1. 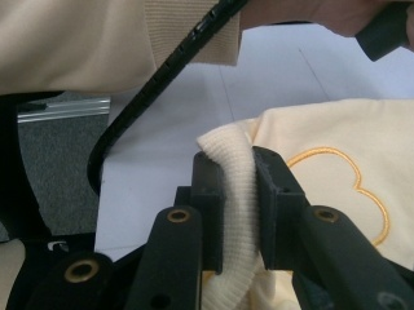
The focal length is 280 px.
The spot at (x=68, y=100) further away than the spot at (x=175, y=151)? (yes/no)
Yes
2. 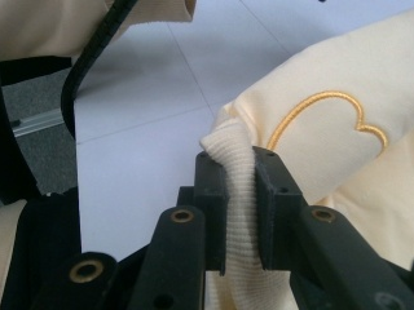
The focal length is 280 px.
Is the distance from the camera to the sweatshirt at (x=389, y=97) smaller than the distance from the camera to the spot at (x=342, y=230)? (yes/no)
No
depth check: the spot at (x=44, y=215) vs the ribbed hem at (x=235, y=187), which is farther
The spot at (x=44, y=215)
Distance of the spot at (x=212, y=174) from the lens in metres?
0.089 metres
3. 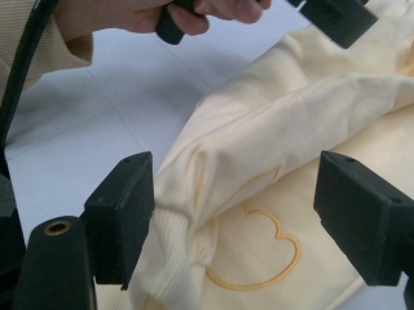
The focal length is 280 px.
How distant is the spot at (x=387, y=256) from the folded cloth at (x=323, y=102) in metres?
0.129 metres
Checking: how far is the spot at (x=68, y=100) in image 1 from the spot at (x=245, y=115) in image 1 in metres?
1.123 metres
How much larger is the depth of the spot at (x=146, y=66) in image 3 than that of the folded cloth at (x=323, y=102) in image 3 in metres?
0.147 metres
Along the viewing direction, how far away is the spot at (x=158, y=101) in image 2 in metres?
0.240 metres
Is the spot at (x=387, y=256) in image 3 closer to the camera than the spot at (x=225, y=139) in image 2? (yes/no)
Yes
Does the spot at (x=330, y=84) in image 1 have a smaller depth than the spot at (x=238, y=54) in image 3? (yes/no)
Yes
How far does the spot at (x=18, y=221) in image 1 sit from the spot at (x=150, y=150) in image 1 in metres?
0.244 metres
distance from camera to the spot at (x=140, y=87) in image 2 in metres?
0.252 metres
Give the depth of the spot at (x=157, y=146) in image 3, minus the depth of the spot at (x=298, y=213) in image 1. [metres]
0.177 metres
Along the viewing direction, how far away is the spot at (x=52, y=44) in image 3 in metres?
0.229 metres
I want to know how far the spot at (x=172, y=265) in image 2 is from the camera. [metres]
0.054 metres
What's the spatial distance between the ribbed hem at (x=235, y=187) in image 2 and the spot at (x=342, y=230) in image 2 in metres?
0.034 metres
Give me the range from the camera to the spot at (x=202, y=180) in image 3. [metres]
0.154 metres
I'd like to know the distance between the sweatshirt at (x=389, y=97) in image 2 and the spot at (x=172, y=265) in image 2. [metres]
0.154 metres
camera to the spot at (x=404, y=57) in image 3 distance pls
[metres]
0.229 metres
